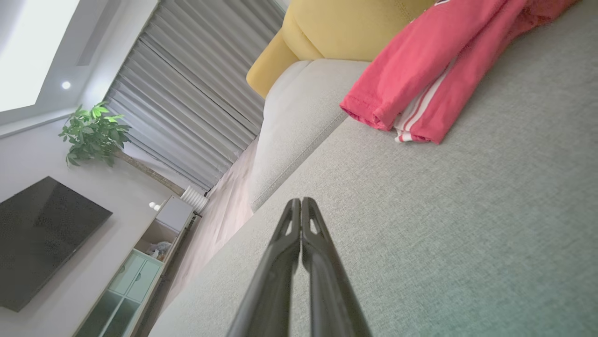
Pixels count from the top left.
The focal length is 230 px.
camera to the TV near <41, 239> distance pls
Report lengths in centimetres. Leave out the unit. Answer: 184.0
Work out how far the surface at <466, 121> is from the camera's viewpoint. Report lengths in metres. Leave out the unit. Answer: 0.191
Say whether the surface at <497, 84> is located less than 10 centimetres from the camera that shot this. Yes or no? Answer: No.
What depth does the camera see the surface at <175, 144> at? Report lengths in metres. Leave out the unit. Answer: 3.689
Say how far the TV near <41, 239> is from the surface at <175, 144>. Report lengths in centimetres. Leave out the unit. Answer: 217.6
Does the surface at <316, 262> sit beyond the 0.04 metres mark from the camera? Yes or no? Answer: Yes.
